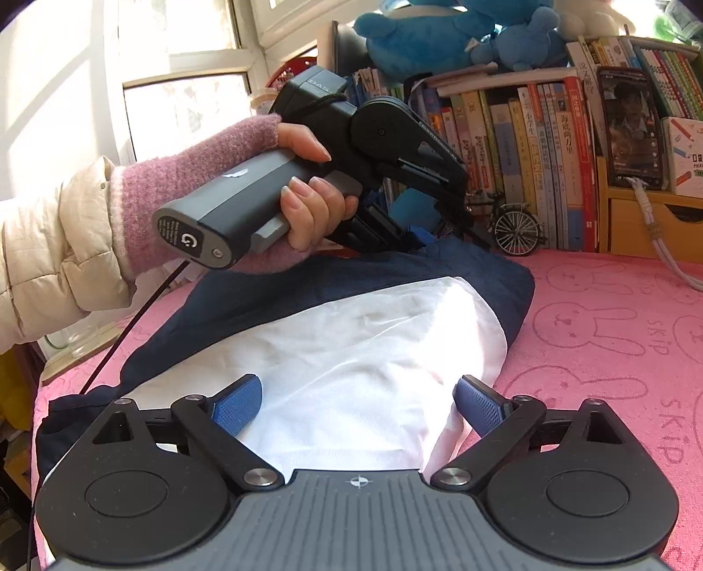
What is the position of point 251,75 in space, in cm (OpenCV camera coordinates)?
(-29.5, -62.5, 70.9)

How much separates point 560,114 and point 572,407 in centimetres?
35.7

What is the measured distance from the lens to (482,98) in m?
0.360

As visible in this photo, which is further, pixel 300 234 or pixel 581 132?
pixel 581 132

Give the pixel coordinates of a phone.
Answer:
(628, 127)

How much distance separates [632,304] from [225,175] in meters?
0.340

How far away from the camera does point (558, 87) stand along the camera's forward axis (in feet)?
0.944

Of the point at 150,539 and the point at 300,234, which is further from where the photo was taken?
the point at 300,234

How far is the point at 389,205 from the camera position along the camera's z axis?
18.67 inches

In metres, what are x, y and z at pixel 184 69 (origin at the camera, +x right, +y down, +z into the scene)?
(-0.421, -0.563, 0.559)

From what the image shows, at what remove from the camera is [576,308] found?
0.826ft

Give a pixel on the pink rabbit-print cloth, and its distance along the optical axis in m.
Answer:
(592, 329), 0.219 m

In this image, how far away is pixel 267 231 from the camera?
0.156m

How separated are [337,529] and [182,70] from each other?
0.889 m

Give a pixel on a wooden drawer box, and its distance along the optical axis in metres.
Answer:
(628, 227), 0.283 metres

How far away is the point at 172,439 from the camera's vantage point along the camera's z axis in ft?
0.255

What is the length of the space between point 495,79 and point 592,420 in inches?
16.80

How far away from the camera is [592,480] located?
1.84 inches

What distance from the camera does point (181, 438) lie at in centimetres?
7.9

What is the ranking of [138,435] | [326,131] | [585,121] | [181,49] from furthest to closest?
[181,49] > [585,121] > [326,131] > [138,435]
